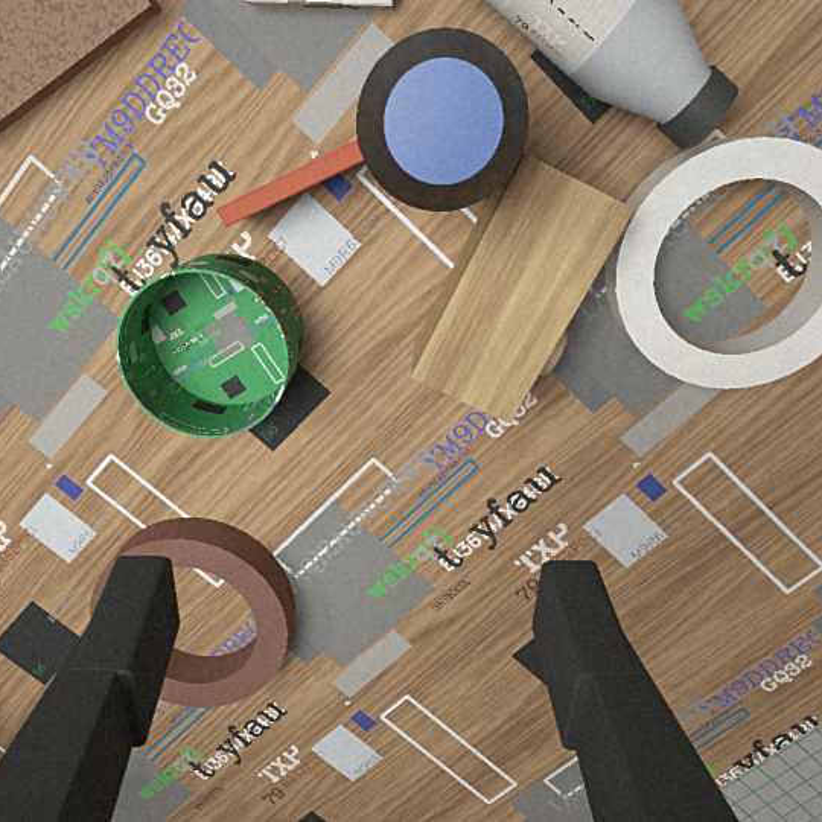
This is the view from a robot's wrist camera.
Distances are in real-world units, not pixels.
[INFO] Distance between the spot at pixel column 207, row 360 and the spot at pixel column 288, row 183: 10 cm
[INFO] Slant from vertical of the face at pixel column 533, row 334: 90°
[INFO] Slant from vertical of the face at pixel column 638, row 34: 89°
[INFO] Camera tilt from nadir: 21°
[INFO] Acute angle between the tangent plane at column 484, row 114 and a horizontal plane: 0°
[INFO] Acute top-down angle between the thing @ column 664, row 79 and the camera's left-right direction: 39°
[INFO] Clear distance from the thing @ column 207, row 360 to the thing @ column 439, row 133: 8 cm
